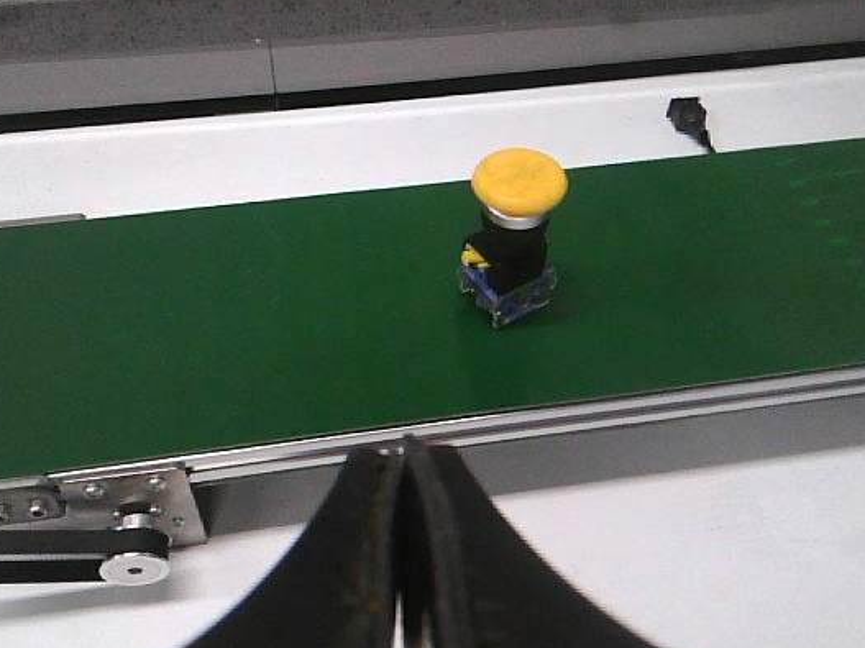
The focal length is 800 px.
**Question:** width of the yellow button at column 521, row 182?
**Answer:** 38 mm

